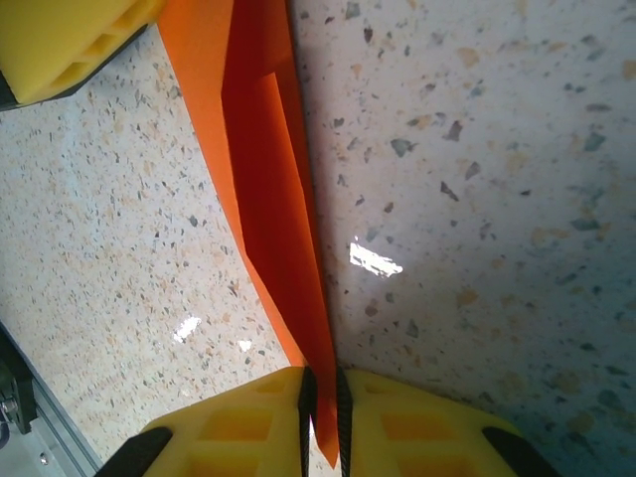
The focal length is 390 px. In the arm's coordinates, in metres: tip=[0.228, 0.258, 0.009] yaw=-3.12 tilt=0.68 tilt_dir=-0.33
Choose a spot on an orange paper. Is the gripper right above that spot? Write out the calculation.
Orange paper: pixel (229, 47)
Going straight down, the gripper lands at: (325, 387)
Error right in the picture: about -0.014 m
Error up in the picture: about 0.075 m
Picture right, in the arm's axes = (cos(yaw), sin(yaw)) = (cos(-3.12), sin(-3.12)) = (-1.000, -0.022)
Picture up, in the arm's axes = (-sin(yaw), cos(yaw)) = (0.022, -1.000)
Move = error right * picture right + error up * picture up = -0.014 * (-1.000, -0.022) + 0.075 * (0.022, -1.000) = (0.016, -0.075) m
New position = tip + move = (0.228, 0.258) + (0.016, -0.075) = (0.244, 0.183) m
Distance to move = sqrt(0.016^2 + (-0.075)^2) = 0.077 m
Lined up (within 0.02 m)? 0.077 >= 0.02, so no
